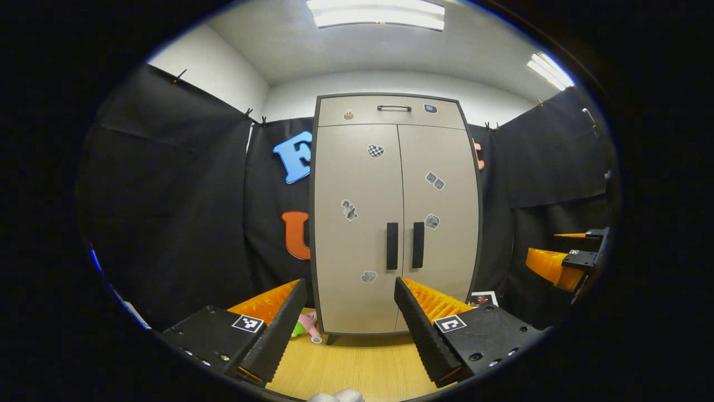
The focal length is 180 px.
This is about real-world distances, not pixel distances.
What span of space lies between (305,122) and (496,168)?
1.266 m

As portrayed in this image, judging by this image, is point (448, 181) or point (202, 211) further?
point (202, 211)

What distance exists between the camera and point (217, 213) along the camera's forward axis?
71.1cm

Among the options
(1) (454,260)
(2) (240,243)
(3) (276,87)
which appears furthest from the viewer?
(3) (276,87)

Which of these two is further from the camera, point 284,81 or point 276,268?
point 284,81

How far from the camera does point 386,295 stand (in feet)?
1.545

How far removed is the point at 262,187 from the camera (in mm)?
945

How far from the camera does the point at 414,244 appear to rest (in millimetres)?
465

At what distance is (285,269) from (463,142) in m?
1.097

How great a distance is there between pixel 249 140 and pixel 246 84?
920 mm

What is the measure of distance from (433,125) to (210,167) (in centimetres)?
100.0

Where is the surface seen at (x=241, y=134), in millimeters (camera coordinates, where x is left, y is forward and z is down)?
(683, 849, -479)

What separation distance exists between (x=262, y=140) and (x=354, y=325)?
3.965 ft

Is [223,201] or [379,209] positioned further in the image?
[223,201]

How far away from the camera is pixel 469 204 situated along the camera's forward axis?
47.1 centimetres

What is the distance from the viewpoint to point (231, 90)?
37.13 inches

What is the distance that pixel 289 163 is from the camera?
961 mm

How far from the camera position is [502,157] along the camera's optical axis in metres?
0.858

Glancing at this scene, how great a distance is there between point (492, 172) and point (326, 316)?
4.022 ft

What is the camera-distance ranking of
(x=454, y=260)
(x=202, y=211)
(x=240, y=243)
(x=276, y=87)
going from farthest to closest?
(x=276, y=87)
(x=240, y=243)
(x=202, y=211)
(x=454, y=260)

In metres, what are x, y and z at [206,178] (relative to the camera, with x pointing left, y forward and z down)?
(0.719, 0.644, -0.141)

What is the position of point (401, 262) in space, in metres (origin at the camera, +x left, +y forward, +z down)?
(-0.135, 0.472, 0.190)

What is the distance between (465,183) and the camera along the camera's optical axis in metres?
0.477
